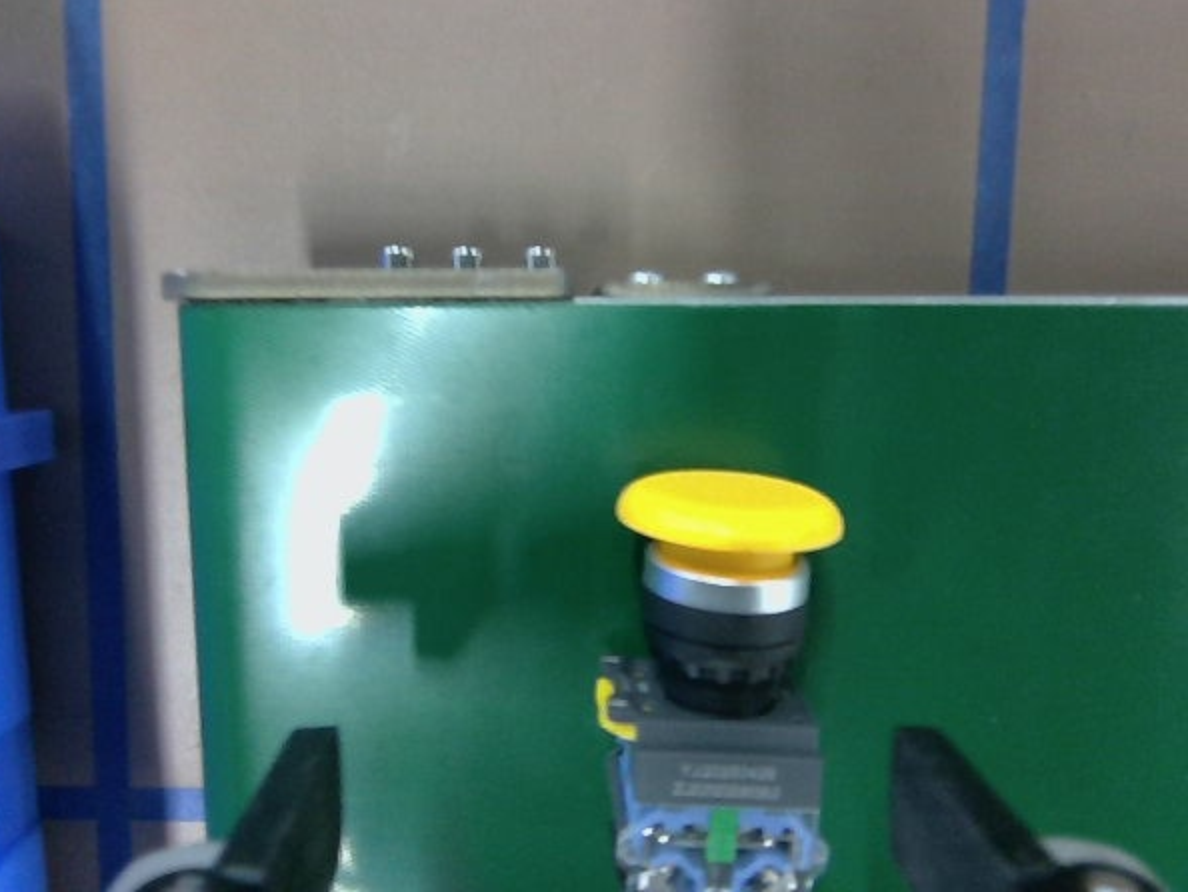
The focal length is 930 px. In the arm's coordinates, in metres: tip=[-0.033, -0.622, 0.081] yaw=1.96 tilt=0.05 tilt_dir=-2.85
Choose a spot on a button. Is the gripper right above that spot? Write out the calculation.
Button: pixel (727, 593)
Spot straight below the gripper: (618, 709)
Offset right in the image ~ 0.021 m
Offset up in the image ~ 0.024 m
Image right, in the arm's axes = (cos(yaw), sin(yaw)) = (cos(1.96), sin(1.96)) = (-0.379, 0.925)
Image up, in the arm's axes = (-sin(yaw), cos(yaw)) = (-0.925, -0.379)
Move = offset right * image right + offset up * image up = 0.021 * (-0.379, 0.925) + 0.024 * (-0.925, -0.379) = (-0.030, 0.010) m
New position = tip + move = (-0.033, -0.622) + (-0.030, 0.010) = (-0.063, -0.612) m
Length of the move = sqrt((-0.030)**2 + 0.010**2) = 0.032 m
Lined up (within 0.02 m)? 0.032 >= 0.02, so no
